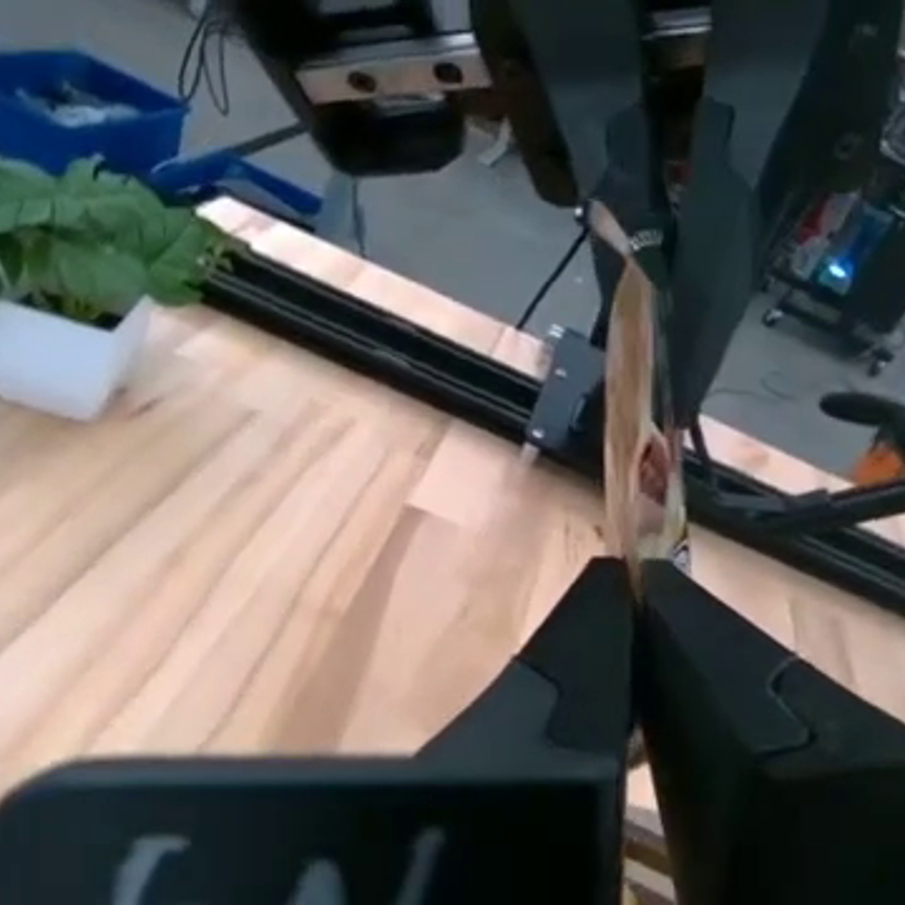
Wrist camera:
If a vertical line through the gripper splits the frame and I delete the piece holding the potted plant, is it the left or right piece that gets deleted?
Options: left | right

left

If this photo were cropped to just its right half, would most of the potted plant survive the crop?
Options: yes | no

no

